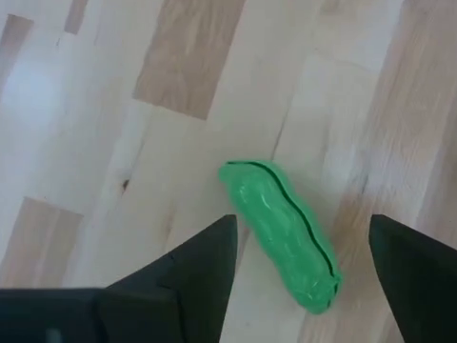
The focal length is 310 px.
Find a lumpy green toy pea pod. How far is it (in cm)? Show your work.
Position in the image: (279, 233)
Opposite edges: (242, 160), (332, 300)
Span in the image = √((332 - 242)² + (300 - 160)²) = 166 px
True span ≈ 8.4 cm
Depth = focal length × true span / span in the image = 310 × 8.4 / 166 = 15.7 cm
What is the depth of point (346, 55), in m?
0.178
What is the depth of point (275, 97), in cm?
17.9
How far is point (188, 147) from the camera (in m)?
0.179
